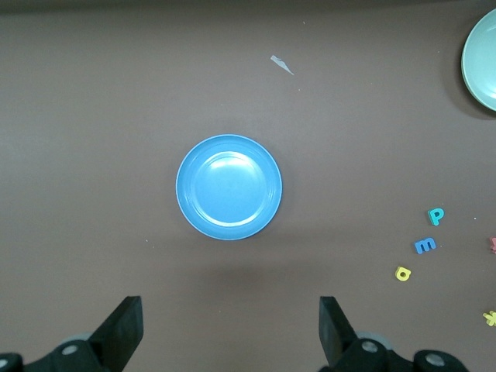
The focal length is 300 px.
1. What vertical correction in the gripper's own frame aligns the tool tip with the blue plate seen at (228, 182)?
up by 39 mm
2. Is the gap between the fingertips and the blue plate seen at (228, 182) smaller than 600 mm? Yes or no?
yes
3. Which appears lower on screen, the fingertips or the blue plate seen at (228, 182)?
the fingertips
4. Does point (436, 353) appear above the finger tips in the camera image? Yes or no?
no
